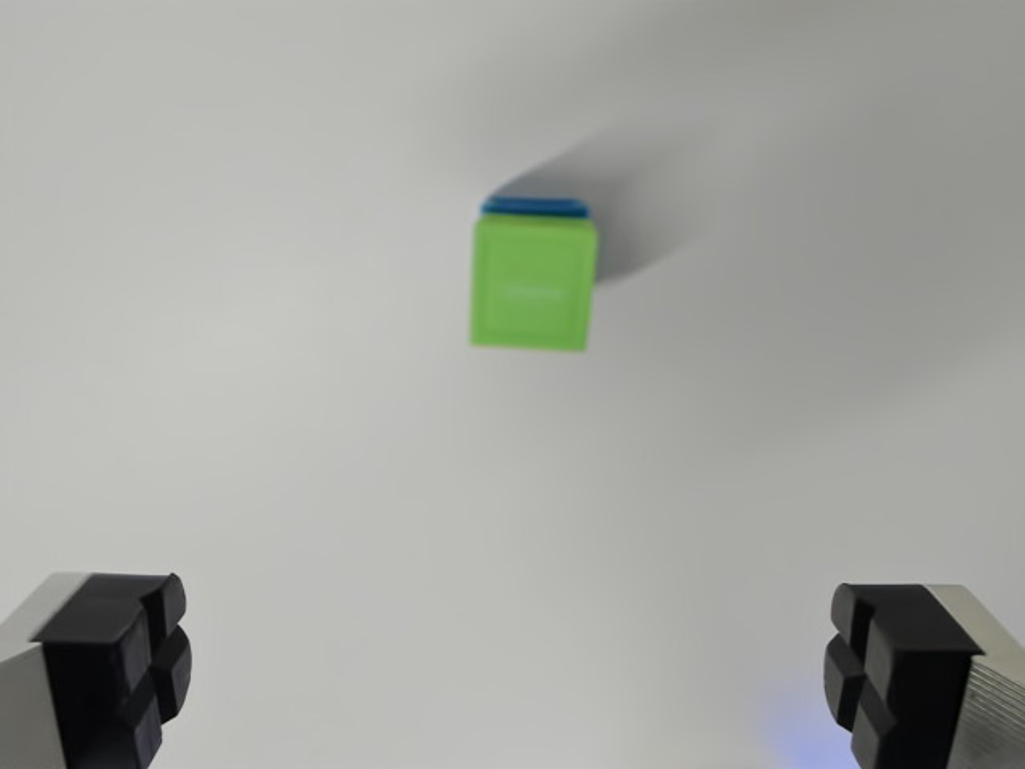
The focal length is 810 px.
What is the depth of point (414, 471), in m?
0.494
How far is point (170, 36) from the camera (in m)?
0.425
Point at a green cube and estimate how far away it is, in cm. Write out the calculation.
Pixel: (532, 260)
Edges: (474, 278), (591, 285)
Span in the image = sqrt((591 - 474)^2 + (285 - 278)^2) = 117 px
True span: about 5.1 cm
Depth = focal length * true span / span in the image = 810 * 5.1 / 117 = 35.3 cm
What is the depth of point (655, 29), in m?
0.422
